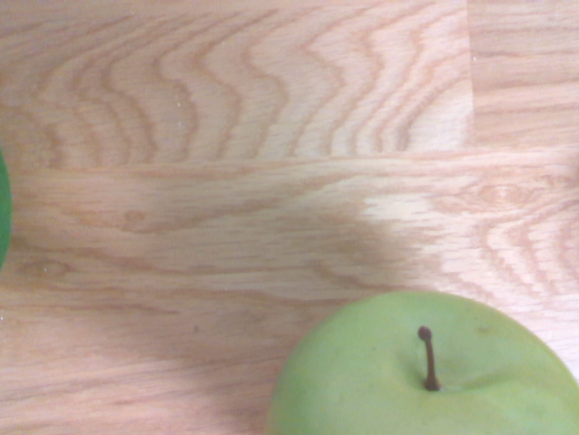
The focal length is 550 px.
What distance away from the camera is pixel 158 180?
0.182 m

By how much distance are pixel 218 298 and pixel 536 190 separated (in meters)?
0.111

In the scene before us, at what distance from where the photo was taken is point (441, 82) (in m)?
0.185

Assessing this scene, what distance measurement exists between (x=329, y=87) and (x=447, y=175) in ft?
0.161

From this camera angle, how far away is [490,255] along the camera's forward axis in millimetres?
183

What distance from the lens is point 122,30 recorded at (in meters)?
0.183

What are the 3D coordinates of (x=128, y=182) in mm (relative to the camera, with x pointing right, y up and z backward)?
(-53, 10, -182)

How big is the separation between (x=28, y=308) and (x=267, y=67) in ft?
0.366

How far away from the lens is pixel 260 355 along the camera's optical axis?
0.182 meters

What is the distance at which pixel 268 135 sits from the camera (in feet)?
0.602

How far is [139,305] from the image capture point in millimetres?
181

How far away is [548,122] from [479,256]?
5.1cm

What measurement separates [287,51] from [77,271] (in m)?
0.101

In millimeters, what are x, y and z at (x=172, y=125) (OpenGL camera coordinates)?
(-39, 29, -183)

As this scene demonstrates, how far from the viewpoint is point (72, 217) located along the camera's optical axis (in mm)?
182

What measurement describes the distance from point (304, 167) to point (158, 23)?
6.8 cm

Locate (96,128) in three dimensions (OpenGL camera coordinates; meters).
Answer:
(-0.064, 0.028, -0.182)

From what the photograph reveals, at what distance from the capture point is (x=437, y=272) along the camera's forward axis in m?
0.183
